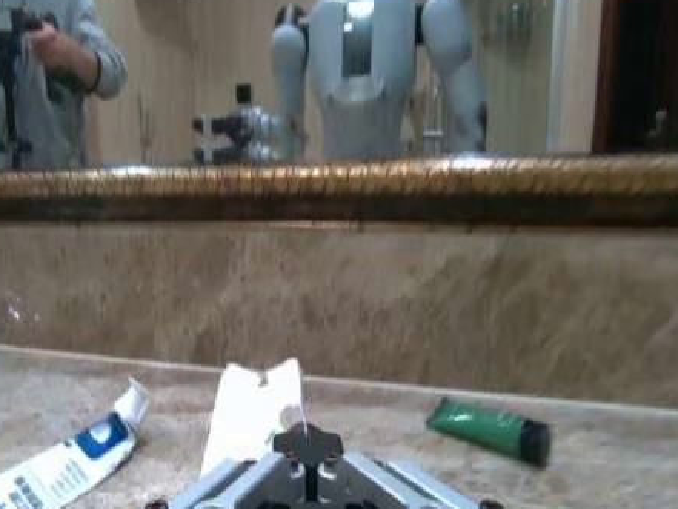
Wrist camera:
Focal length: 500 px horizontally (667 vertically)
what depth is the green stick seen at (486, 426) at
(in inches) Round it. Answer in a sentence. Seen from the camera, the green stick seen at (486, 426) lies at a depth of 17 in.
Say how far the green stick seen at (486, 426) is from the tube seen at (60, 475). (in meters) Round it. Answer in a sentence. In the real scene, the green stick seen at (486, 426) and the tube seen at (60, 475) are separated by 0.35 m, point to point.
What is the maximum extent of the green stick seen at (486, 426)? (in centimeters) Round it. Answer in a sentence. The overall length of the green stick seen at (486, 426) works out to 10 cm.
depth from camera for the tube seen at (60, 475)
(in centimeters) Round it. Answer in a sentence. The tube seen at (60, 475) sits 39 cm from the camera.
